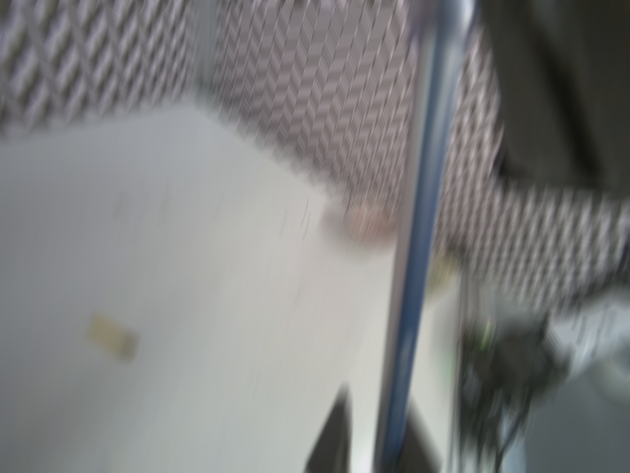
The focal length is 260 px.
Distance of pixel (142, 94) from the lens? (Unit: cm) It's 57.1 cm away.
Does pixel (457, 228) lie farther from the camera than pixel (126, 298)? Yes
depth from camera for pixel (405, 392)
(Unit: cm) Roughly 6.5 cm from the viewpoint.
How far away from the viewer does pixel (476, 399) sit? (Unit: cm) Approximately 36.9 cm.
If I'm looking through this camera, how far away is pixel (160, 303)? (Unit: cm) Maybe 34.0 cm.
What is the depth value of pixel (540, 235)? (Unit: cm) I'd estimate 50.5 cm.
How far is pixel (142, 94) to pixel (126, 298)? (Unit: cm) My estimate is 40.6 cm.
